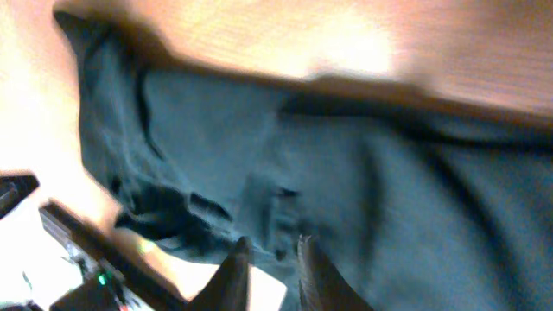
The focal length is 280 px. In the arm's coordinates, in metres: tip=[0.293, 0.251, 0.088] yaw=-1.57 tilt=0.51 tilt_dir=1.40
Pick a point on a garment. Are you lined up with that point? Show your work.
Garment: at (229, 159)
Going straight down, the gripper lands at: (335, 181)
Gap right in the picture ≈ -0.071 m
Gap up in the picture ≈ 0.000 m
Picture right, in the arm's axes = (cos(yaw), sin(yaw)) = (cos(-1.57), sin(-1.57)) = (0.001, -1.000)
Picture up, in the arm's axes = (-sin(yaw), cos(yaw)) = (1.000, 0.001)
Move = gap right · picture right + gap up · picture up = -0.071 · (0.001, -1.000) + 0.000 · (1.000, 0.001) = (0.000, 0.071) m
Target = tip + move = (0.293, 0.251) + (0.000, 0.071) = (0.293, 0.322) m
Length of the move = √(0.000² + 0.071²) = 0.071 m
Lined up (within 0.02 m)? 0.071 ≥ 0.02, so no
